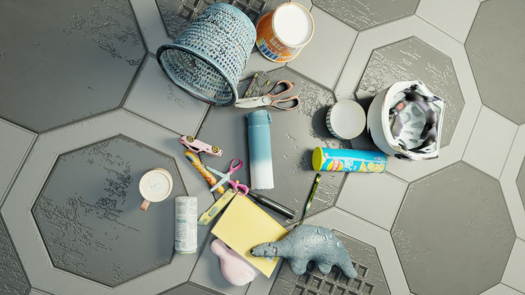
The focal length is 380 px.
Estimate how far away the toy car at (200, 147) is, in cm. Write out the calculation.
Opposite edges: (179, 137), (221, 156)
Physical size across the view ≈ 12.3 cm
Size in pixels = √((221 - 179)² + (156 - 137)²) = 46 px
Distance = focal length · physical size / size in pixels = 380 · 12.3 / 46 = 101.6 cm
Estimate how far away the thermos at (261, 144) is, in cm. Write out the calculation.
Opposite edges: (258, 110), (263, 189)
Physical size across the view ≈ 22.1 cm
Size in pixels = √((263 - 258)² + (189 - 110)²) = 79 px
Distance = focal length · physical size / size in pixels = 380 · 22.1 / 79 = 106.3 cm
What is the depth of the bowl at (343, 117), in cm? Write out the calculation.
Opposite edges: (325, 119), (366, 119)
Physical size across the view ≈ 11.8 cm
Size in pixels = 366 - 325 = 41 px
Distance = focal length · physical size / size in pixels = 380 · 11.8 / 41 = 109.4 cm
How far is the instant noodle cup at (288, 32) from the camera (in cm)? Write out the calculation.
Opposite edges: (285, 2), (285, 62)
Physical size across the view ≈ 16.5 cm
Size in pixels = 62 - 2 = 60 px
Distance = focal length · physical size / size in pixels = 380 · 16.5 / 60 = 104.5 cm
